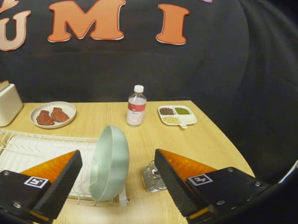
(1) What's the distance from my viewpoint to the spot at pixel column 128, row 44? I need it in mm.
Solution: 552 millimeters.
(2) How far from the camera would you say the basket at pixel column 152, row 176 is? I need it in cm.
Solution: 30.5 centimeters.
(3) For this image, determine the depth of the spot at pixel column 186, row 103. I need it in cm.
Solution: 76.8 centimeters.
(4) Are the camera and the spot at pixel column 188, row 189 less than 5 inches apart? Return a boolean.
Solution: True
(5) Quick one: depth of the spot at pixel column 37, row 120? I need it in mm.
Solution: 432 millimeters.
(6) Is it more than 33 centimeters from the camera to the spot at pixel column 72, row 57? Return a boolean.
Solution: True
